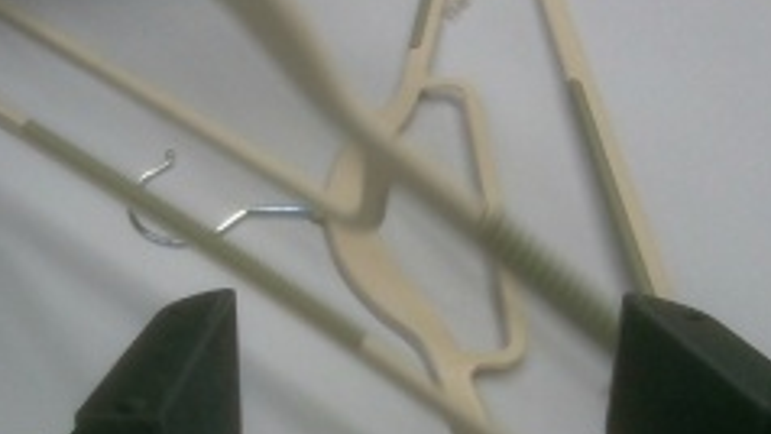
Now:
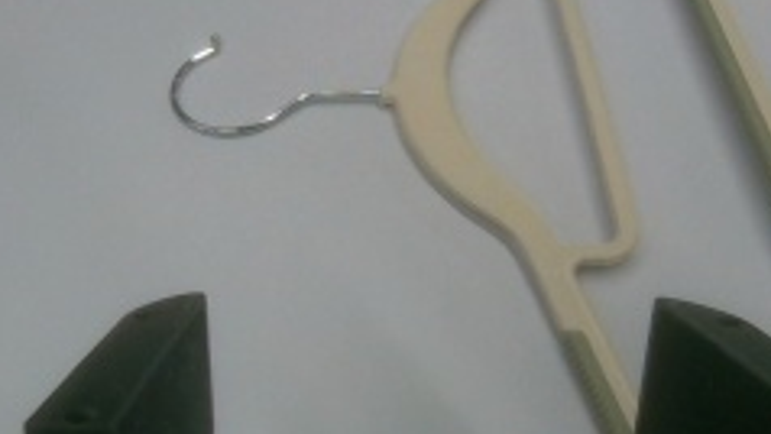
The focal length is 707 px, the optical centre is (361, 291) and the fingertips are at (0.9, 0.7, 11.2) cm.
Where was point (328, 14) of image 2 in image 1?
[271, 133]
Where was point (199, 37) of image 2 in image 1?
[155, 152]
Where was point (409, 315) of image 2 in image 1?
[330, 415]
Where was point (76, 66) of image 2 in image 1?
[43, 175]
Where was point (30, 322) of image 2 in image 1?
out of view
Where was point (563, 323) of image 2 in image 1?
[460, 423]
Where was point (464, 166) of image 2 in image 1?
[383, 278]
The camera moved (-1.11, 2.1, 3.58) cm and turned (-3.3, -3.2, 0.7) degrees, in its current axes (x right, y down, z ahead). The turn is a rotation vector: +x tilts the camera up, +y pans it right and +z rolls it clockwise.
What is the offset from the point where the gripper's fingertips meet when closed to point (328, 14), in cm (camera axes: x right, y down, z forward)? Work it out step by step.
Match in image 1: (271, 133)
Lens distortion: small
Without the rotation = (271, 133) rotated by (3.3, 3.2, -0.7) degrees = (308, 92)
Shift in y = 92 − 14 = 78 px
Pixels from centre = 92 − 291 = -199 px
Depth = (focal length × move down − pixels from centre × move ahead) / shift = (707 × 2.1 − (-199) × 3.58) / 78 = (1484.7 − (-712.42)) / 78 = 2197.12 / 78 = 28.2 cm
Right of the camera = (x − centre x) × depth / focal length = (328 − 361) × 28.2 / 707 = -1.3 cm
Down from the camera = (y − centre y) × depth / focal length = (14 − 291) × 28.2 / 707 = -11.0 cm
From the fingertips = (right, down, depth) − fingertips = (-1.3, -11.0, 28.2) − (0.9, 0.7, 11.2) = (-2.2, -11.7, 17.0) cm
Between the fingers? no
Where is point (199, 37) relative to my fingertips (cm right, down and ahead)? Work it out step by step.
Match in image 1: (155, 152)
Lens distortion: small
Without the rotation = (155, 152) rotated by (3.3, 3.2, -0.7) degrees = (193, 114)
Shift in y = 114 − 37 = 77 px
Pixels from centre = 114 − 291 = -177 px
Depth = (focal length × move down − pixels from centre × move ahead) / shift = (707 × 2.1 − (-177) × 3.58) / 77 = (1484.7 − (-633.66)) / 77 = 2118.36 / 77 = 27.5 cm
Right of the camera = (x − centre x) × depth / focal length = (199 − 361) × 27.5 / 707 = -6.3 cm
Down from the camera = (y − centre y) × depth / focal length = (37 − 291) × 27.5 / 707 = -9.9 cm
From the fingertips = (right, down, depth) − fingertips = (-6.3, -9.9, 27.5) − (0.9, 0.7, 11.2) = (-7.2, -10.6, 16.3) cm
Between the fingers? no
